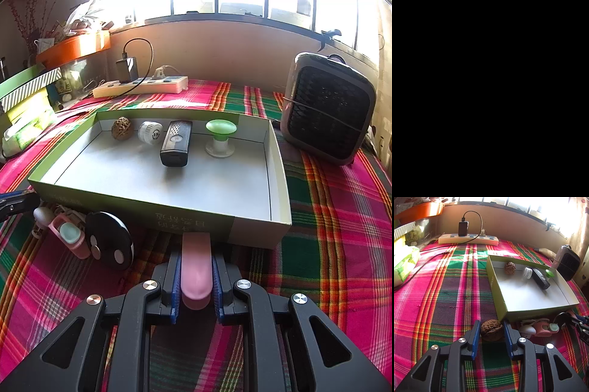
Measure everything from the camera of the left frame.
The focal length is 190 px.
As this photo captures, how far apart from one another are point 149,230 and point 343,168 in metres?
0.258

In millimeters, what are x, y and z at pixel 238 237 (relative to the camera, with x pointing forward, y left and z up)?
(121, -29, -28)

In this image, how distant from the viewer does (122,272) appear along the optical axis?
0.383ft

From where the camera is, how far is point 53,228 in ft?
0.375

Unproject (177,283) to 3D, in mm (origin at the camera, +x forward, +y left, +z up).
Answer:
(77, 9, -40)

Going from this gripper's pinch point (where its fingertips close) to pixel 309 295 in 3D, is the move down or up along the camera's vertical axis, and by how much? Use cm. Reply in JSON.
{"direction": "down", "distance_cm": 3.0}

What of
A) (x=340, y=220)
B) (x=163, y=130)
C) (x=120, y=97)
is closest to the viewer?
(x=340, y=220)

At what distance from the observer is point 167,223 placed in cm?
12.5

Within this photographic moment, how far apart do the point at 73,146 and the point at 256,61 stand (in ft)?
1.638

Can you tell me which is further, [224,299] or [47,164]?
[47,164]

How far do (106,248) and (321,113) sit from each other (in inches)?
9.86

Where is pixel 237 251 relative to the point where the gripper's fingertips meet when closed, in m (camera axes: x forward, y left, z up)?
(-0.001, -0.030, 0.001)

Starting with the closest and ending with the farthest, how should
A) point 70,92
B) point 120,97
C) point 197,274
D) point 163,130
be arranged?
1. point 197,274
2. point 163,130
3. point 120,97
4. point 70,92

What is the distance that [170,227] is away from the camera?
129mm

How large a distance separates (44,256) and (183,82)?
41.1cm

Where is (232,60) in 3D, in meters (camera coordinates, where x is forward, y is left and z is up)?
(0.423, -0.106, 0.392)

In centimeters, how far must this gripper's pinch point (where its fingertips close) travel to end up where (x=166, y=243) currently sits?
2.3

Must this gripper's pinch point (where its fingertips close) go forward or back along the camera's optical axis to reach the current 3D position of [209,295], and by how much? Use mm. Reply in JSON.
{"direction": "back", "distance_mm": 42}

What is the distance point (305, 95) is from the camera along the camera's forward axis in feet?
0.540

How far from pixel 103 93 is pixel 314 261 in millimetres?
538

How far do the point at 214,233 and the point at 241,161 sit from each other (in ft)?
0.331

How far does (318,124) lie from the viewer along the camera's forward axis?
0.569ft

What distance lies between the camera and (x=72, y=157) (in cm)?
19.6

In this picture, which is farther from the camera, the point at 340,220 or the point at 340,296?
the point at 340,220

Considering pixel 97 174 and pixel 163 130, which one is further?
pixel 163 130

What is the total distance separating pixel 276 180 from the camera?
0.487 feet

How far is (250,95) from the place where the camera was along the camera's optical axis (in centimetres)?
36.3
